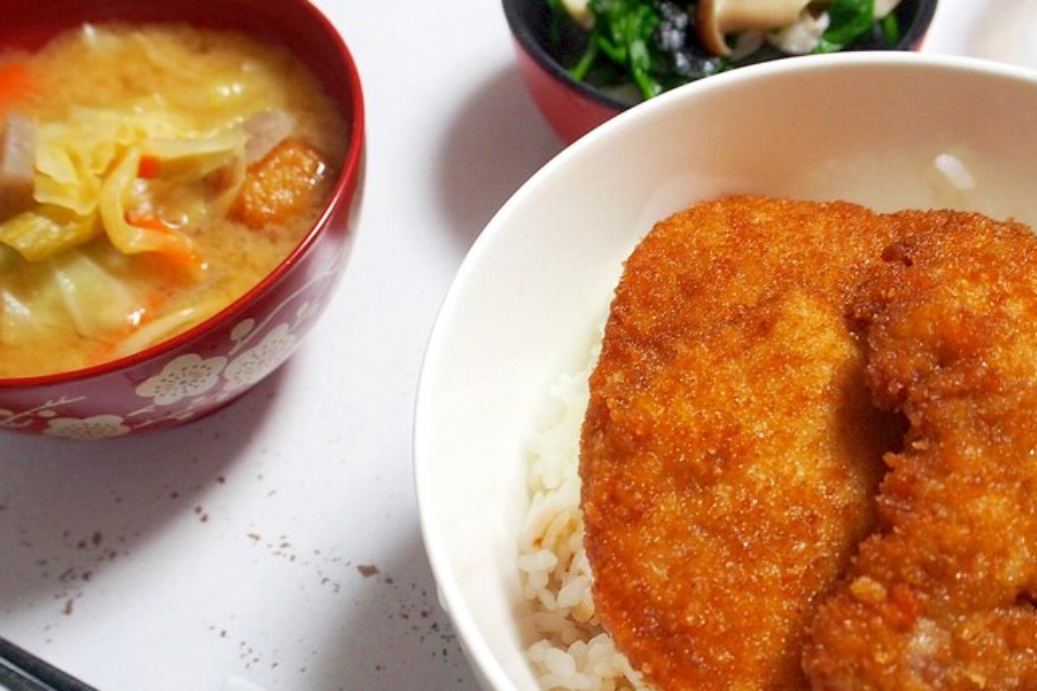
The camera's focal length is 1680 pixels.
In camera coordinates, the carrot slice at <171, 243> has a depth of 39 centimetres.
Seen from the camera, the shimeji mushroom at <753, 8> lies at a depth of 43 centimetres.
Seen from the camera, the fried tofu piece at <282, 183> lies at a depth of 40 centimetres.
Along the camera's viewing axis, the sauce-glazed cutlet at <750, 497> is 31 centimetres out.
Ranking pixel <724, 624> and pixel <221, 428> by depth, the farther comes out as pixel <221, 428>.
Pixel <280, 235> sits 39 centimetres from the camera.
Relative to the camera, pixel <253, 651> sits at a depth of 36 centimetres.
